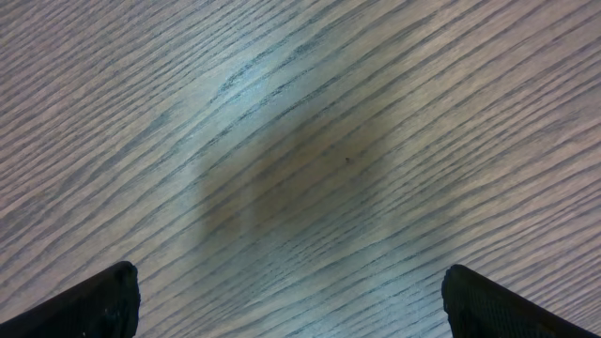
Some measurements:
Q: What's the distance to pixel (31, 304) from the camera position? (in meters) Tell me briefly.
A: Close to 0.180 metres.
Q: Guess how far pixel (474, 232) is from the lens. (in meters) Tell me briefly.
A: About 0.176 metres.
Q: How far away does pixel (353, 194) sit from the point where this was shot? (in meters) Tell me briefly.
A: Around 0.171 metres.
Q: closest to cam between pixel (281, 168) and pixel (469, 315)? Tell me briefly.
A: Pixel (469, 315), by the look of it.
Q: Give the depth of pixel (113, 235) relative to the camera. (in meters) Answer in a sentence.
A: That's 0.173 metres.
Q: Estimate the true distance between pixel (474, 232) and pixel (31, 304). (in meters) Answer in a sentence.
A: That's roughly 0.265 metres.
Q: In this image, is pixel (561, 113) over 0.4 metres away from the camera?
A: No
Q: How far is pixel (281, 168) from pixel (353, 194)? (in meters) Answer in a sentence.
A: I'd say 0.043 metres.
